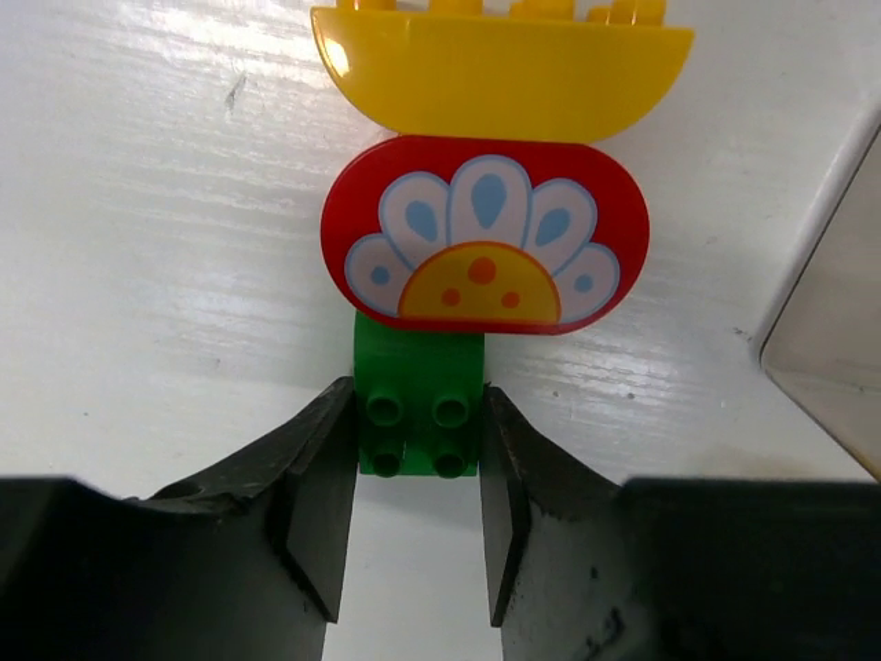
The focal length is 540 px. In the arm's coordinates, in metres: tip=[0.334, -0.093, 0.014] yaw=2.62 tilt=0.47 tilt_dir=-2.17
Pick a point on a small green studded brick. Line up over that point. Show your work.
Small green studded brick: at (420, 400)
Spot straight below the gripper: (418, 396)
Gap right in the picture ≈ 0.000 m
Gap up in the picture ≈ 0.007 m
Picture right, in the arm's axes = (cos(yaw), sin(yaw)) = (cos(2.62), sin(2.62)) = (-0.867, 0.498)
Picture up, in the arm's axes = (-sin(yaw), cos(yaw)) = (-0.498, -0.867)
Move = gap right * picture right + gap up * picture up = 0.000 * (-0.867, 0.498) + 0.007 * (-0.498, -0.867) = (-0.003, -0.006) m
Target = tip + move = (0.334, -0.093) + (-0.003, -0.006) = (0.331, -0.099) m
Distance to move = sqrt((-0.003)^2 + (-0.006)^2) = 0.007 m
Lined up already (within 0.02 m)? 0.007 < 0.02, so yes
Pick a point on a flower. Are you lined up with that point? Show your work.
Flower: at (485, 234)
Spot straight below the gripper: (418, 396)
Gap right in the picture ≈ 0.013 m
Gap up in the picture ≈ 0.052 m
Picture right, in the arm's axes = (cos(yaw), sin(yaw)) = (cos(2.62), sin(2.62)) = (-0.867, 0.498)
Picture up, in the arm's axes = (-sin(yaw), cos(yaw)) = (-0.498, -0.867)
Move = gap right * picture right + gap up * picture up = 0.013 * (-0.867, 0.498) + 0.052 * (-0.498, -0.867) = (-0.037, -0.039) m
Target = tip + move = (0.334, -0.093) + (-0.037, -0.039) = (0.297, -0.132) m
Distance to move = sqrt((-0.037)^2 + (-0.039)^2) = 0.054 m
Lined up (within 0.02 m)? 0.054 >= 0.02, so no
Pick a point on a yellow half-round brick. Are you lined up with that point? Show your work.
Yellow half-round brick: at (503, 76)
Spot straight below the gripper: (418, 396)
Gap right in the picture ≈ 0.014 m
Gap up in the picture ≈ 0.080 m
Picture right, in the arm's axes = (cos(yaw), sin(yaw)) = (cos(2.62), sin(2.62)) = (-0.867, 0.498)
Picture up, in the arm's axes = (-sin(yaw), cos(yaw)) = (-0.498, -0.867)
Move = gap right * picture right + gap up * picture up = 0.014 * (-0.867, 0.498) + 0.080 * (-0.498, -0.867) = (-0.052, -0.062) m
Target = tip + move = (0.334, -0.093) + (-0.052, -0.062) = (0.282, -0.155) m
Distance to move = sqrt((-0.052)^2 + (-0.062)^2) = 0.081 m
Lined up (within 0.02 m)? 0.081 >= 0.02, so no
